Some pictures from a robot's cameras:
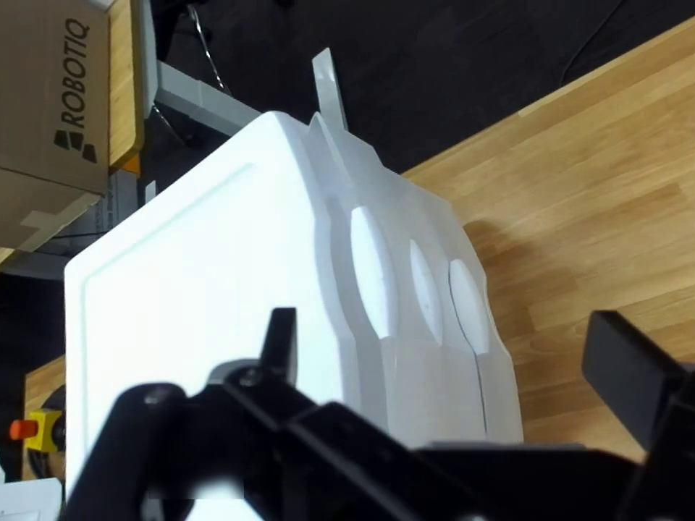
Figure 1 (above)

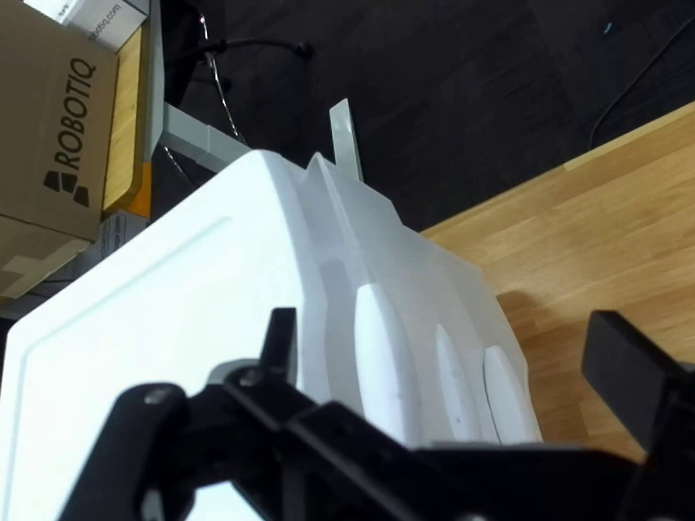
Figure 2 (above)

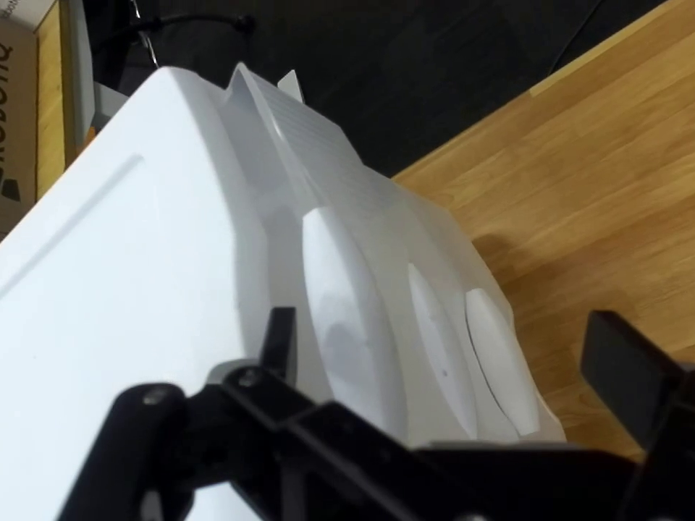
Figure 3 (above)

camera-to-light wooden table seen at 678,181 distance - 15 in
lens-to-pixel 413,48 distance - 59 in
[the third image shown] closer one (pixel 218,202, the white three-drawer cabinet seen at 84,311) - Pixel 218,202
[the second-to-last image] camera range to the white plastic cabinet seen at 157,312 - 13 in
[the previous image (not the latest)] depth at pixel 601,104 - 50 in
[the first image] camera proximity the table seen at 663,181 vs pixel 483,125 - The table seen at 663,181
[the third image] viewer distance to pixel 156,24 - 66 in
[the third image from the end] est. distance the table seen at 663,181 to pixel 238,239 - 15 in
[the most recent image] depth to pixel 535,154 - 17 in
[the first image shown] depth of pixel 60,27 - 42 in
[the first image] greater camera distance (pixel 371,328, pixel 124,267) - Pixel 124,267
